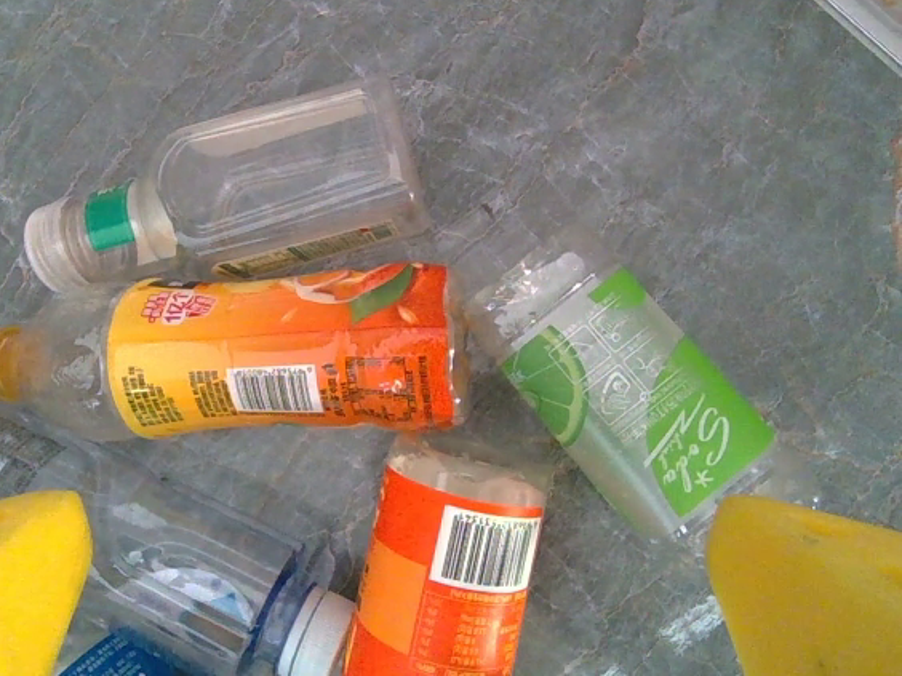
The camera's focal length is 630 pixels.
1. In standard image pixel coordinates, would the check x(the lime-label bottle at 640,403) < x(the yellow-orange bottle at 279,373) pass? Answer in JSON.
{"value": "no"}
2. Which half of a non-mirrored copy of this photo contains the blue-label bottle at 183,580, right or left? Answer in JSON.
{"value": "left"}
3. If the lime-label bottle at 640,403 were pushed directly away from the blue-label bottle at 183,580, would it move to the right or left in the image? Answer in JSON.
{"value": "right"}
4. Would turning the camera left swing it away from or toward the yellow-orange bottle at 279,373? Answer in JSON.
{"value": "toward"}
